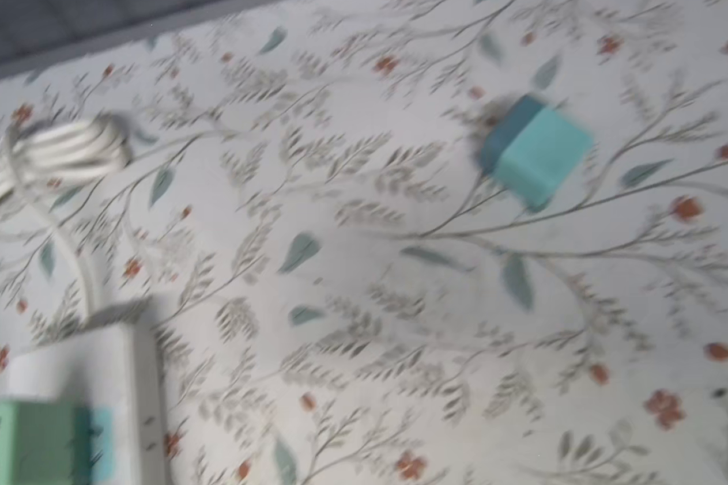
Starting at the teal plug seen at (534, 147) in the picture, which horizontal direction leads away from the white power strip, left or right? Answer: right
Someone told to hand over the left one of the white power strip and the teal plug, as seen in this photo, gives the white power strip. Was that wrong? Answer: no
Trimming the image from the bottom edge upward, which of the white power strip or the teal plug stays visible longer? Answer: the teal plug
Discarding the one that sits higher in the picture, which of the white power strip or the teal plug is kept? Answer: the white power strip
